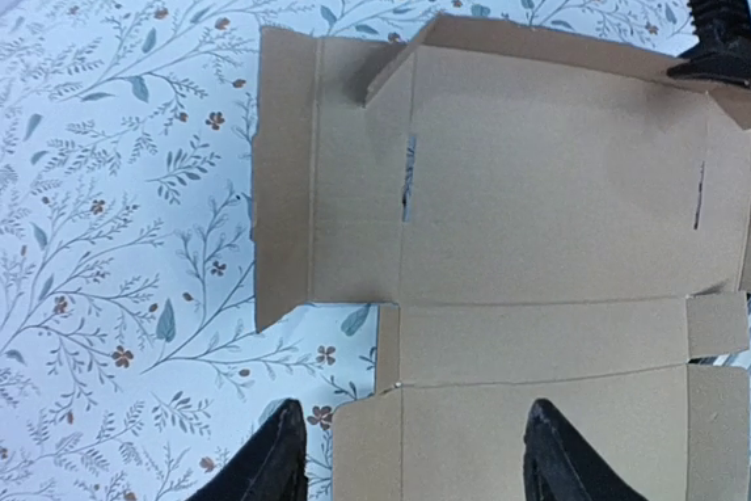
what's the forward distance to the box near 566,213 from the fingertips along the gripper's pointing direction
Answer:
Along the tool axis, the box near 566,213 sits beyond the tool tip by 22.0 centimeters.
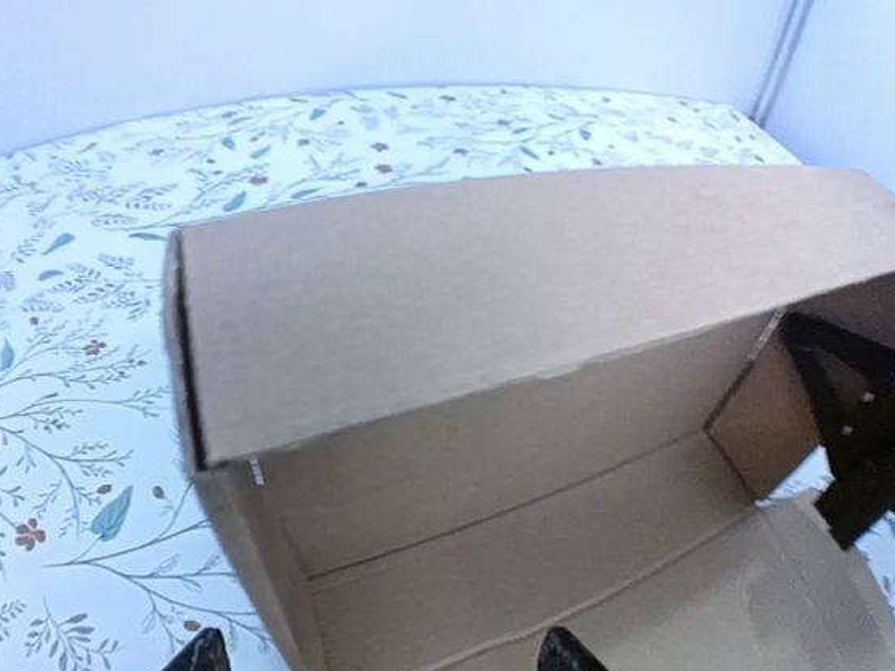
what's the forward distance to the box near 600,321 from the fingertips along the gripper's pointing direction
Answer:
Along the tool axis, the box near 600,321 sits beyond the tool tip by 3.7 centimeters.
